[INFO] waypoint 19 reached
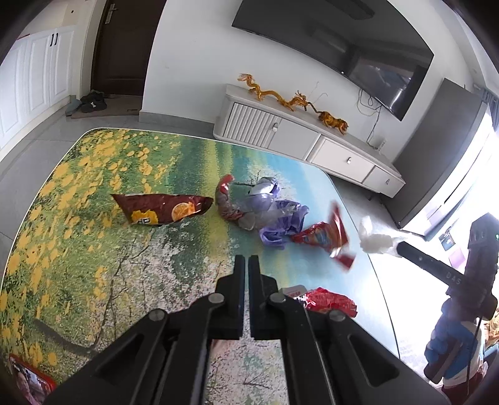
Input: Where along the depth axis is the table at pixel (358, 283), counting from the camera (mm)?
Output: 256
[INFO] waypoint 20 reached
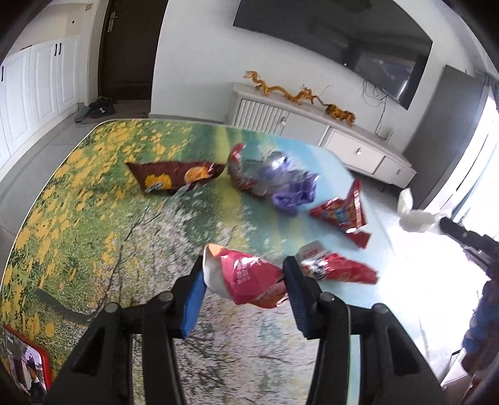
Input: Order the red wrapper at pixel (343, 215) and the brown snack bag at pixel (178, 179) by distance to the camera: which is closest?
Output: brown snack bag
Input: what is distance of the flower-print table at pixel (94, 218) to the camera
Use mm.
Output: 169
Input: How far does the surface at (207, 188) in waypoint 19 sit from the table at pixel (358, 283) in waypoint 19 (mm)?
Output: 288
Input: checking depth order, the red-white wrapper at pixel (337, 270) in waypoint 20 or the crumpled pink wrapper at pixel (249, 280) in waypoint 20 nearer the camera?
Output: crumpled pink wrapper
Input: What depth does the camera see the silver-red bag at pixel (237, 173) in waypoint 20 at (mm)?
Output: 246
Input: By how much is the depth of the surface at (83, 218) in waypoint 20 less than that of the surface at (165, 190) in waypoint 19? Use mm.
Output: 91
